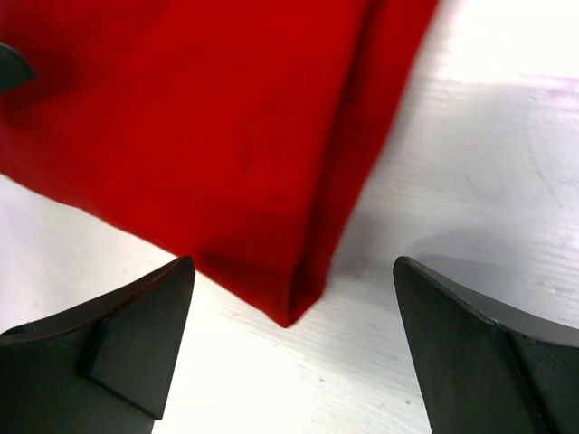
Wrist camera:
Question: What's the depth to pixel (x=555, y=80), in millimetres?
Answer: Approximately 117 mm.

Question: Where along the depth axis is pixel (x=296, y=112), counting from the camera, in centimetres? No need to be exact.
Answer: Approximately 15 cm.

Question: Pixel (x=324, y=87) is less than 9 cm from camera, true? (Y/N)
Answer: N.

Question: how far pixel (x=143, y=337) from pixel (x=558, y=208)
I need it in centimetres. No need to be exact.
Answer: Approximately 15 cm.

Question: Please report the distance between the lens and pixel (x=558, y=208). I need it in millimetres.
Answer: Approximately 126 mm.

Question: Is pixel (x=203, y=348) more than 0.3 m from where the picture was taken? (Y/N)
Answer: N.

